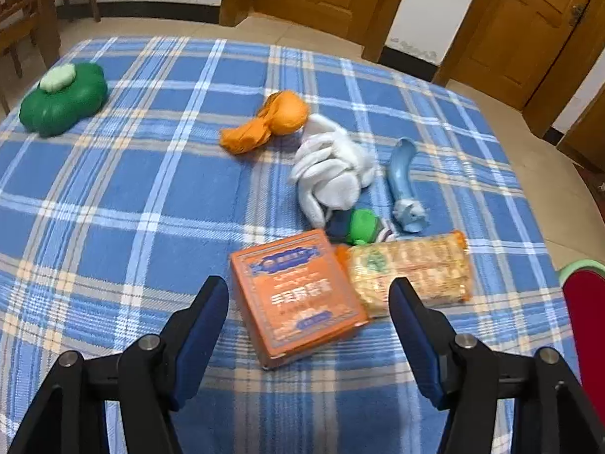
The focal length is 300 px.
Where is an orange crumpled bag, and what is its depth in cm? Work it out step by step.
Position in the image: (266, 121)
Edges: (223, 147), (304, 100)
Size in the image = √((304 − 223)² + (147 − 100)²) = 94 px
Real size ≈ 6.7 cm
Distance from the camera = focal length × real size / size in the image = 300 × 6.7 / 94 = 21.4 cm
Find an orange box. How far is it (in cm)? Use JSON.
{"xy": [299, 296], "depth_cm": 11.7}
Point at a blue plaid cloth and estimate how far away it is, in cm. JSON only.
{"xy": [84, 222], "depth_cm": 15.4}
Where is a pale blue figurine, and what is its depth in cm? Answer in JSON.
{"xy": [405, 188], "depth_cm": 21.7}
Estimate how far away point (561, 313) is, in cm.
18.8
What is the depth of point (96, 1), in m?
1.38
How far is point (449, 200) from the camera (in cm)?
23.5
